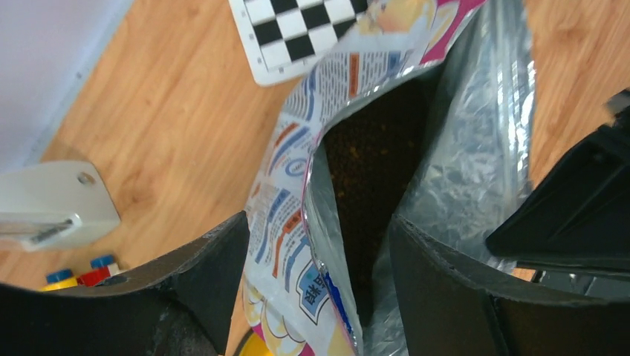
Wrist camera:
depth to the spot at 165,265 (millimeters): 86
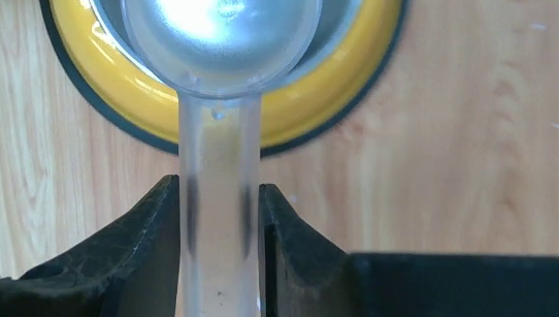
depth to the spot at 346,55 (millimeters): 247
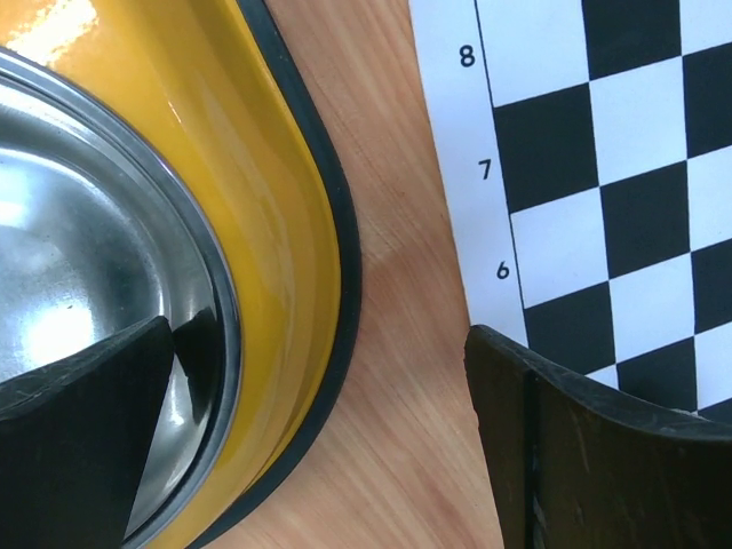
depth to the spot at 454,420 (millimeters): 193
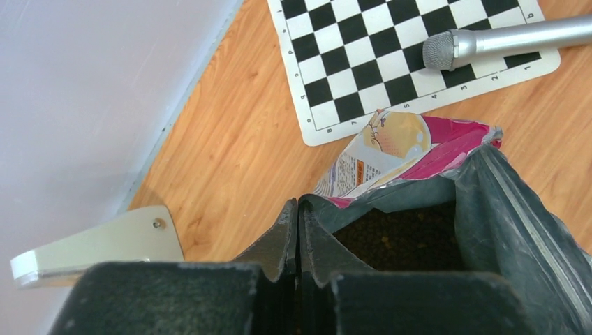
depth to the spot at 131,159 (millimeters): 522
